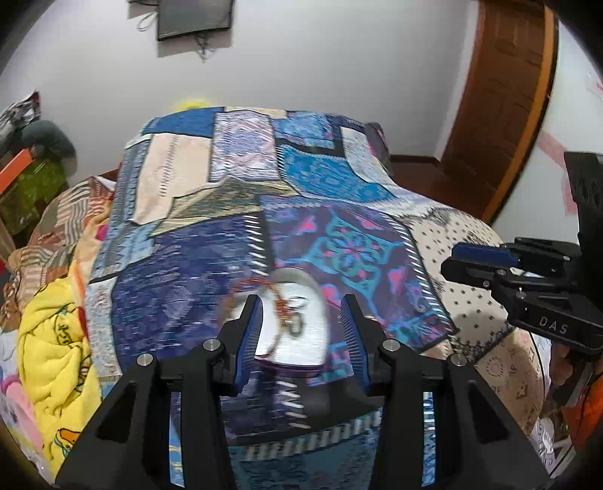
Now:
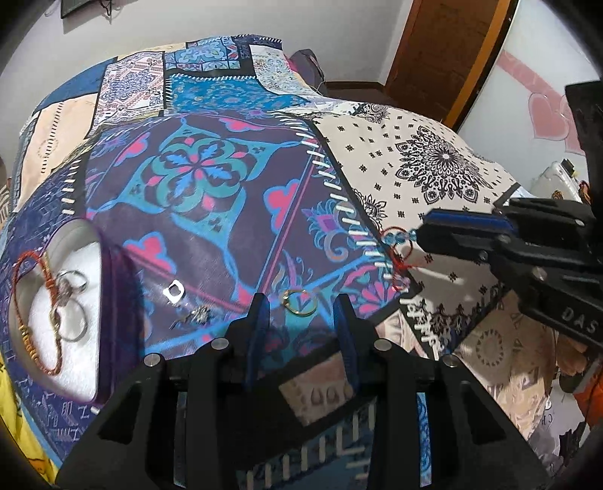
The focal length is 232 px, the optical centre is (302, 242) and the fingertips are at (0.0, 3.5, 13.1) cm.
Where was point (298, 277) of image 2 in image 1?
[402, 317]
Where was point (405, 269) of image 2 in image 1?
[451, 320]
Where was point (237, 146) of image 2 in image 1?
[372, 240]
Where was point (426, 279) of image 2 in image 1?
[461, 326]
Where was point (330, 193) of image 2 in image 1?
[417, 275]
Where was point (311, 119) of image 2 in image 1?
[407, 224]
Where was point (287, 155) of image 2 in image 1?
[398, 251]
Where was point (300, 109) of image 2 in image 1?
[392, 207]
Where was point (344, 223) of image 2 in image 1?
[423, 292]
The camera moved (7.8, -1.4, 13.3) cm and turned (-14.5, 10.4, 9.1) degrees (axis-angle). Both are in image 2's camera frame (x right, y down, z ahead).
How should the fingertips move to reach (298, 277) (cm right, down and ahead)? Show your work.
In image 1: (402, 317)
Lens distortion: too large to triangulate
Depth by eye ≈ 13.4 cm
Right of the camera = (x − centre x) × depth / focal length = (298 − 302) × 13.4 / 232 = -0.2 cm
Down from the camera = (y − centre y) × depth / focal length = (277 − 242) × 13.4 / 232 = 2.0 cm
From the fingertips = (right, down, depth) − fingertips = (-0.2, 2.0, 13.4) − (0.0, 3.5, 13.1) = (-0.2, -1.5, 0.3) cm
Is that point where the fingertips would close? maybe
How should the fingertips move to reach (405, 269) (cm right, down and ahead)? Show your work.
In image 1: (451, 320)
Lens distortion: too large to triangulate
Depth by eye ≈ 15.2 cm
Right of the camera ≈ 7.3 cm
Down from the camera ≈ 1.9 cm
From the fingertips = (right, down, depth) − fingertips = (7.3, 1.9, 15.2) − (0.0, 3.5, 13.1) = (7.3, -1.6, 2.1) cm
Is that point where the fingertips would close? no
